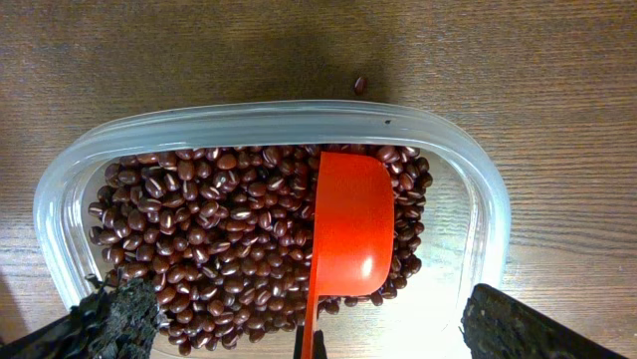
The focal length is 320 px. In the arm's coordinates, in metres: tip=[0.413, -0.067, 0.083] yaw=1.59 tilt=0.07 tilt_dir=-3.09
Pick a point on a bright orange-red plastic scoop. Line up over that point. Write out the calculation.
Bright orange-red plastic scoop: pixel (354, 193)
Where the gripper would land: (315, 256)
Error right in the image ≈ 0.013 m
Error up in the image ≈ 0.020 m
Image right, in the arm's axes = (cos(yaw), sin(yaw)) = (cos(1.59), sin(1.59)) = (-0.019, 1.000)
Image up, in the arm's axes = (-sin(yaw), cos(yaw)) = (-1.000, -0.019)
Move = error right · image right + error up · image up = 0.013 · (-0.019, 1.000) + 0.020 · (-1.000, -0.019) = (-0.020, 0.013) m
New position = tip + move = (0.413, -0.067) + (-0.020, 0.013) = (0.393, -0.054) m
Distance to move = √((-0.020)² + 0.013²) = 0.024 m
Already lined up (within 0.02 m)? 0.024 ≥ 0.02, so no
